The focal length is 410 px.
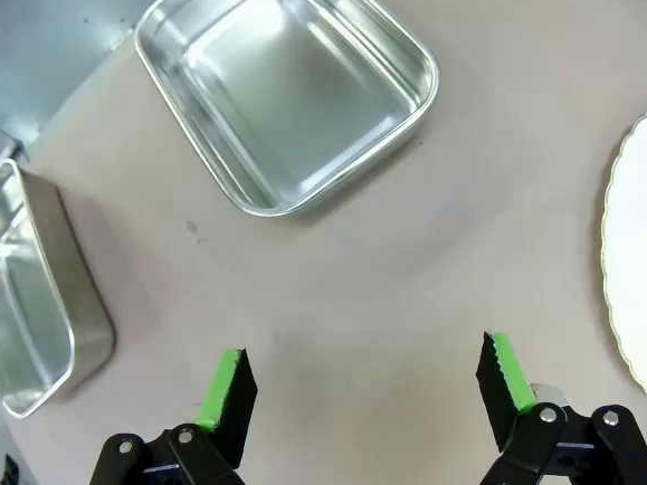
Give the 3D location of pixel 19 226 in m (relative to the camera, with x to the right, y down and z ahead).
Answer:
(-0.280, -0.015, 0.299)

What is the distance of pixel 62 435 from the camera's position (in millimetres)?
281

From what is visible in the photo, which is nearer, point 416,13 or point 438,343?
point 438,343

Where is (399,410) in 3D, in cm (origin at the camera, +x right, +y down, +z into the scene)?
(4.6, 10.3, 23.0)

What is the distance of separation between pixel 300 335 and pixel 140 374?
0.421 feet

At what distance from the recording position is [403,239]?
23.9cm

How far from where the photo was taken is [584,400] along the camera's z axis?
20.6 cm

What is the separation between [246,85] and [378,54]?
0.090m

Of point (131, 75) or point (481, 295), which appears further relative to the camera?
point (131, 75)

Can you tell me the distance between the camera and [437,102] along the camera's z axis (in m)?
0.242

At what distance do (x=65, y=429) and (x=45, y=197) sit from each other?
0.658 feet

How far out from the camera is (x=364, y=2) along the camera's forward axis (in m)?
0.203

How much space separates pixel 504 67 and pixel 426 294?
159mm

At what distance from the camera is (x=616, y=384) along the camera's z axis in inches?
7.93

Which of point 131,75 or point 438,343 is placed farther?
point 131,75

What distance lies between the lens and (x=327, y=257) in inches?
9.71

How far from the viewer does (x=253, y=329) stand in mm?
252

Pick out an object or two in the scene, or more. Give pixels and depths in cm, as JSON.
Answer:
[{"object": "pan", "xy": [289, 86], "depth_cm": 25.0}]
